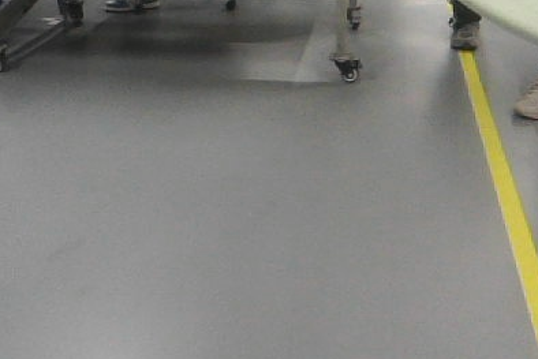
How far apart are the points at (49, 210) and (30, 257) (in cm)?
24.6
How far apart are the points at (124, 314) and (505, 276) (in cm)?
84.5
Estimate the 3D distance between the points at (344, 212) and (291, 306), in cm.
39.4
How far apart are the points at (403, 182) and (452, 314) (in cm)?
56.3
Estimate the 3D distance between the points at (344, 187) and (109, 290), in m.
0.693
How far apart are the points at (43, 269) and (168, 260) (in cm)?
29.0
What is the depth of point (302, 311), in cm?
143.1
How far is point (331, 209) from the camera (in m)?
1.802
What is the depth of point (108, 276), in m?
1.560
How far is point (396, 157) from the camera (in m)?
2.034
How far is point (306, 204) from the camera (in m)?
1.842
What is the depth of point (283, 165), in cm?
202.6
